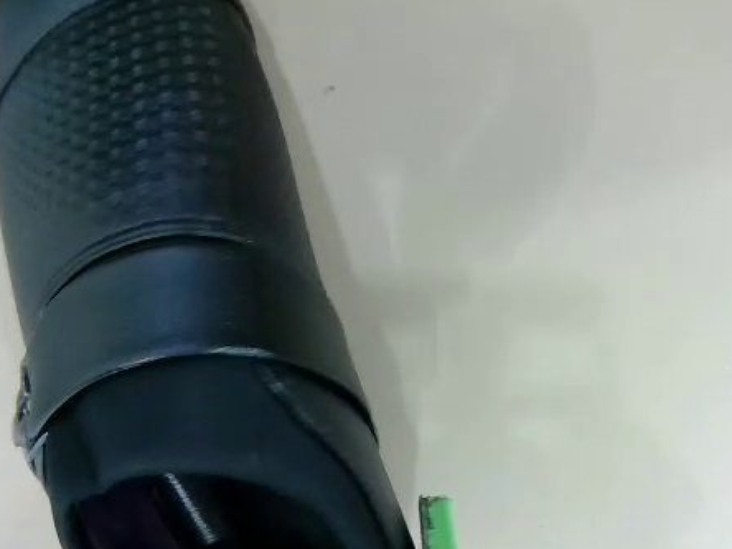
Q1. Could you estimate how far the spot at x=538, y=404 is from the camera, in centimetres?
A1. Maybe 19.2 cm.

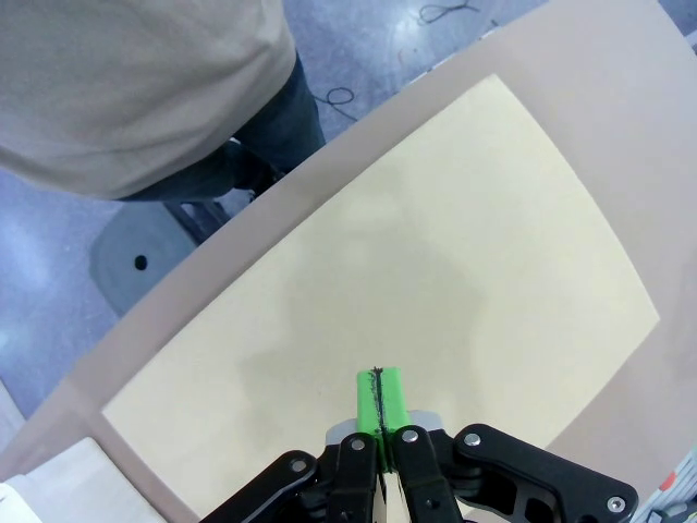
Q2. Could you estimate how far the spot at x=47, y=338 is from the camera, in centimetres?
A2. Maybe 124.8 cm.

